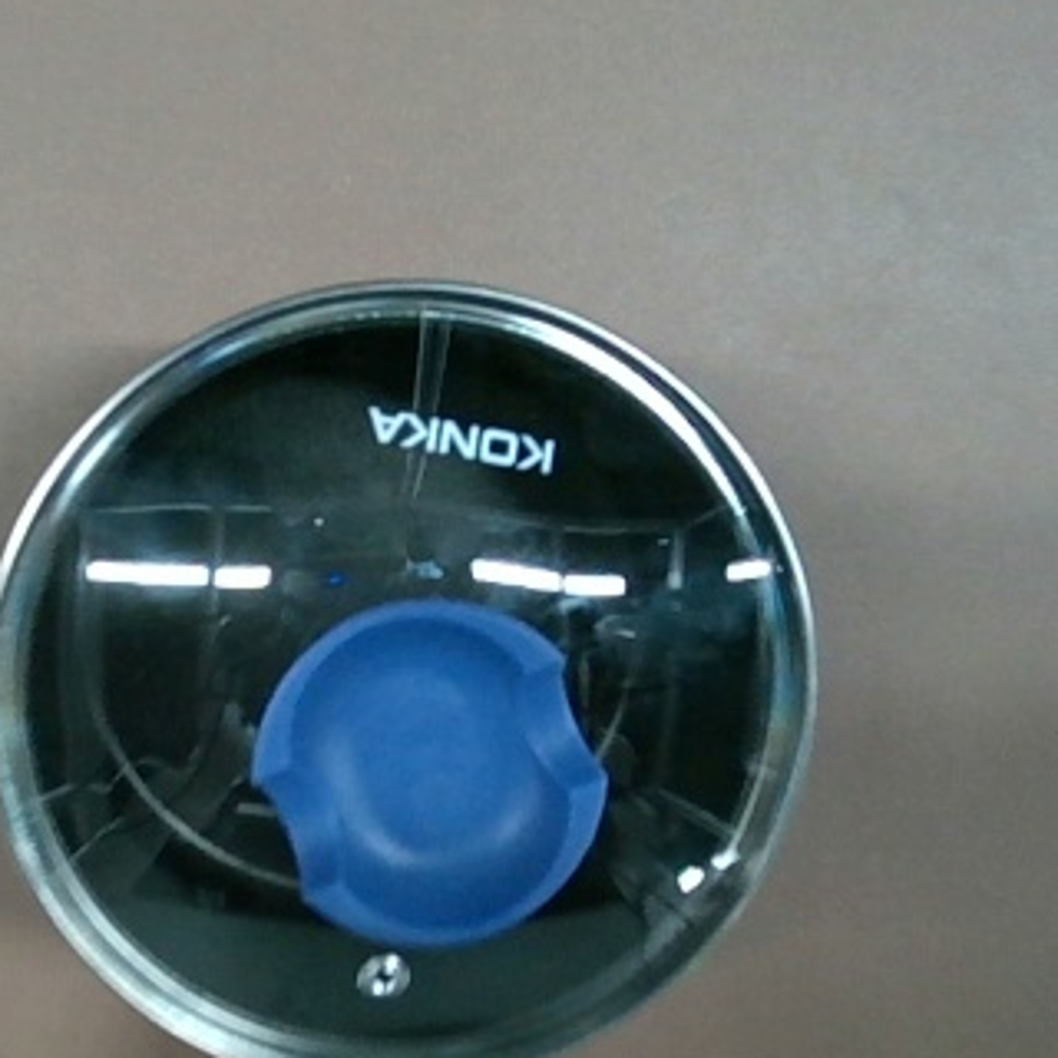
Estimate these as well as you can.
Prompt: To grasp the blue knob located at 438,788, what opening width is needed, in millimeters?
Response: 52 millimetres

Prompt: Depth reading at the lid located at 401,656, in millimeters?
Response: 218 millimetres

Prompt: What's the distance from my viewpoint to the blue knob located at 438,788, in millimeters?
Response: 223 millimetres

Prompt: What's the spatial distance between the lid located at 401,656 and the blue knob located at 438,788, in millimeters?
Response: 24 millimetres

